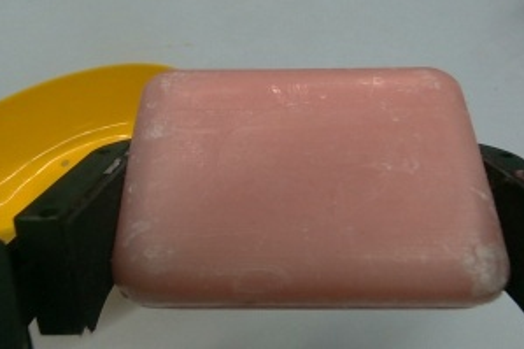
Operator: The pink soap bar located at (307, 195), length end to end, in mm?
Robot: 72 mm
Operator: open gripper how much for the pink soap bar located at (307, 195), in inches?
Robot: 1.9 in
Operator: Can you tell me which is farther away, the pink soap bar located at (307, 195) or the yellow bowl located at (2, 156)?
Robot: the yellow bowl
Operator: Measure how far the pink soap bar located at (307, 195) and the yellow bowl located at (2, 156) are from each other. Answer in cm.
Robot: 17.2 cm
